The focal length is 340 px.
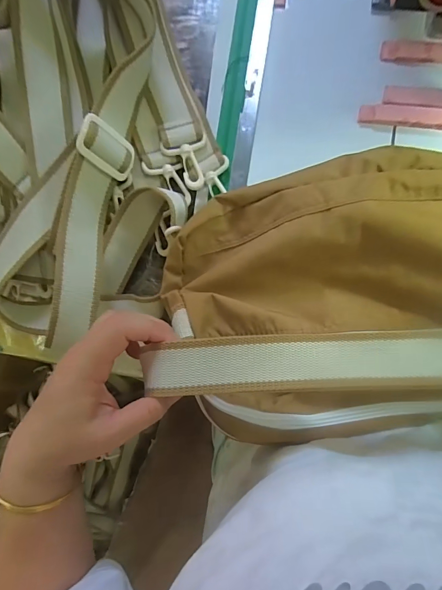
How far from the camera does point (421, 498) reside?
171 mm

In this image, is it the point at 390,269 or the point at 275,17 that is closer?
the point at 390,269

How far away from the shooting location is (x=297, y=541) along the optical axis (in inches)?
6.43

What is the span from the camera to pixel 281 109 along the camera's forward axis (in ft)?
1.249

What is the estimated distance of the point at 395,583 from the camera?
0.138 meters

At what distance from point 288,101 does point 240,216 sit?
144mm

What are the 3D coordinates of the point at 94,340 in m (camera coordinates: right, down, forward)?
(-0.079, 0.033, 0.223)

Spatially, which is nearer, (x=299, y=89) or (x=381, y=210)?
(x=381, y=210)

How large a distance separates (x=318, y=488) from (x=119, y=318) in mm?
164

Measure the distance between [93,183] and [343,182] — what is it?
21.5 cm

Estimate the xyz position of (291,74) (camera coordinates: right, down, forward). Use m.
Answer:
(0.072, -0.203, 0.387)

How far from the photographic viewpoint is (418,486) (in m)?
0.180

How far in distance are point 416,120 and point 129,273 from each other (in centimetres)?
30.9

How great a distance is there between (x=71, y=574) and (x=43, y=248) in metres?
0.280

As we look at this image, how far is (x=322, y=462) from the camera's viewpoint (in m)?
0.207

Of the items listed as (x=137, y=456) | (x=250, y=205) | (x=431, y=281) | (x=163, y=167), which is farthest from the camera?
(x=137, y=456)

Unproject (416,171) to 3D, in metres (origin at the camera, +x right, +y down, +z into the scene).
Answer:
(0.150, -0.088, 0.277)

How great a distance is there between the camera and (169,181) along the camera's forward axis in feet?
1.225

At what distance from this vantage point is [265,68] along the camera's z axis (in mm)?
390

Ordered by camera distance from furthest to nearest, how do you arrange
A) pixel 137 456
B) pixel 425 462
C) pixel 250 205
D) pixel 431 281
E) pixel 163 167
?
pixel 137 456, pixel 163 167, pixel 250 205, pixel 431 281, pixel 425 462

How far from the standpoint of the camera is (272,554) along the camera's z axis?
0.163 meters

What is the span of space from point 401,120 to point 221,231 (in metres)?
0.201

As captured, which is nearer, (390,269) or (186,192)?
(390,269)
